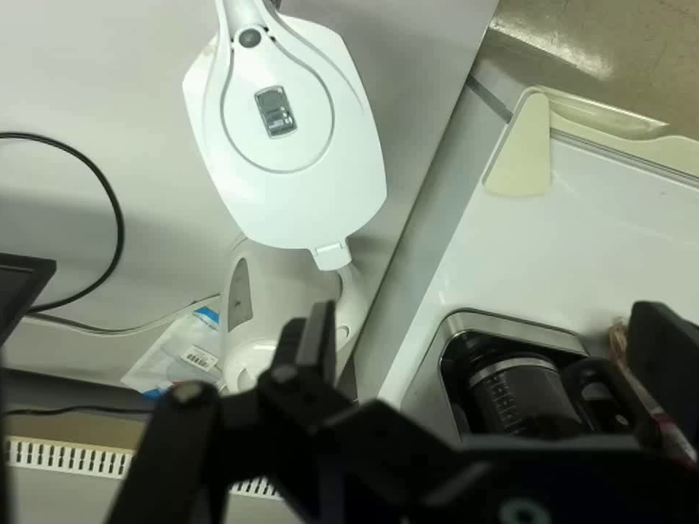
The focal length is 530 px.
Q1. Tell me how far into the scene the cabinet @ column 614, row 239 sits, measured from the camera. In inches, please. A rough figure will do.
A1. 27 inches.

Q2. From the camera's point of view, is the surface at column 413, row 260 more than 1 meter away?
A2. No.

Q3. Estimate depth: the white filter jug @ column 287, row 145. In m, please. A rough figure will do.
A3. 0.42 meters.

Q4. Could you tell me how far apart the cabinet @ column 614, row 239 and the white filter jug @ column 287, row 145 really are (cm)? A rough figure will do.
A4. 50 centimeters.

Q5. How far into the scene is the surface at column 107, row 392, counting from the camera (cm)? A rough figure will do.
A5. 91 centimeters.

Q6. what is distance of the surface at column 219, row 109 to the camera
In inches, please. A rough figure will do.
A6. 16 inches.

